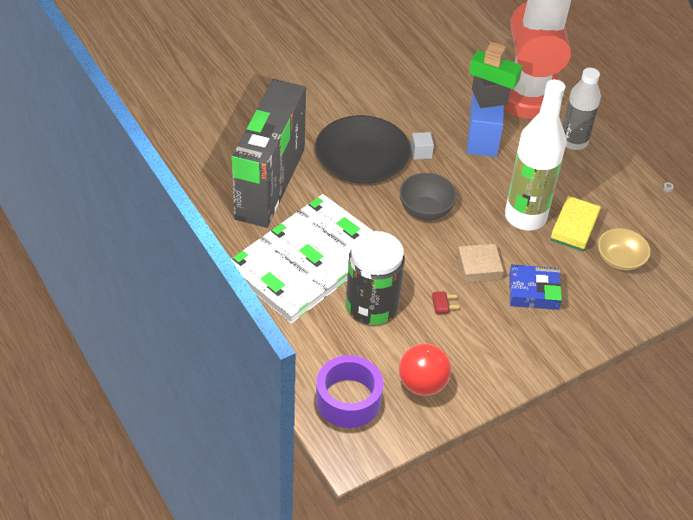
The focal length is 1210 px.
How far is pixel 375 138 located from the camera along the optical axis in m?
2.238

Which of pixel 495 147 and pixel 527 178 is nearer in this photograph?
pixel 527 178

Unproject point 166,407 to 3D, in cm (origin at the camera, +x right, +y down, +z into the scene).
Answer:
(-31.3, 25.7, 210.0)

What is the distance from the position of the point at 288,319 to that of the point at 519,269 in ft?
1.299

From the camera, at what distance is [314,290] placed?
1983 millimetres

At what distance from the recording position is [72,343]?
8.996ft

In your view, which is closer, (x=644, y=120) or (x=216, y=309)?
(x=216, y=309)

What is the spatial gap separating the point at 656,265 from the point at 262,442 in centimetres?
83.0

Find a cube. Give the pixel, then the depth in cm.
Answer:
(422, 146), 219.6 cm

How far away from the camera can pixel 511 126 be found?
2289 mm

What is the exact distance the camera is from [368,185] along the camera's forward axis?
2172mm

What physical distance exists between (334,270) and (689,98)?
175.2 cm

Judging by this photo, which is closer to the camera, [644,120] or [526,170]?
[526,170]

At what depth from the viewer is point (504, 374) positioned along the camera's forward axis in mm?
1914

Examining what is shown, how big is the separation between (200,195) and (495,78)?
1.853ft

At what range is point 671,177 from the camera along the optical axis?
3.176 metres

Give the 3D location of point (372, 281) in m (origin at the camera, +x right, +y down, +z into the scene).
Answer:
(0.040, 0.033, 1.876)

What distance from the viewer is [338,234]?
206.6 cm
